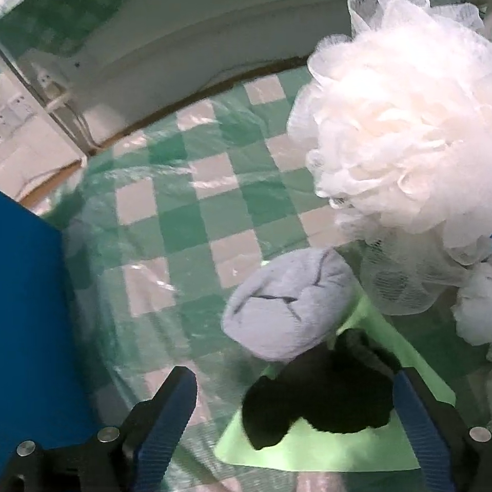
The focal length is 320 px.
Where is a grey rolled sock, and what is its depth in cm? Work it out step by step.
Location: (288, 305)
Opposite edges: (237, 343), (348, 265)
Span in pixels = √((348 - 237)² + (343 - 265)²) = 136 px
Physical span ≈ 6.5 cm
Depth = focal length × physical span / span in pixels = 320 × 6.5 / 136 = 15.3 cm
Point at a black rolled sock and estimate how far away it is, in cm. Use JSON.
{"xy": [326, 392], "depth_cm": 13.3}
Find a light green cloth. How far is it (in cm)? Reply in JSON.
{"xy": [347, 446], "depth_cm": 15.4}
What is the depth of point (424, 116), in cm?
10.9
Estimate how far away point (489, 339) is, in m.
0.147
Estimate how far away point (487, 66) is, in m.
0.103
